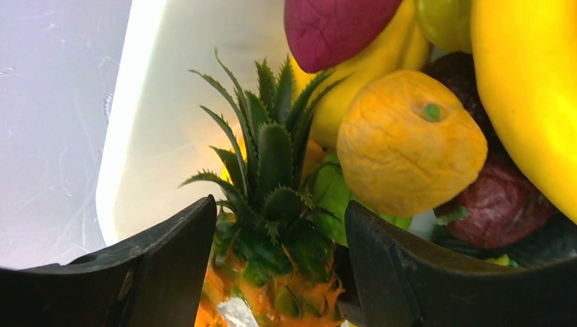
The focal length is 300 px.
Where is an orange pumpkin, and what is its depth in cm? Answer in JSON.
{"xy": [411, 142], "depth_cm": 10.3}
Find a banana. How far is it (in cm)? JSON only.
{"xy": [523, 30], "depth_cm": 9.5}
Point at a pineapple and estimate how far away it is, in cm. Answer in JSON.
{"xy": [271, 255], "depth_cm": 14.3}
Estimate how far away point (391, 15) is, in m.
0.11
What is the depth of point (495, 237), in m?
0.13
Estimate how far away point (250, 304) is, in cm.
13.8
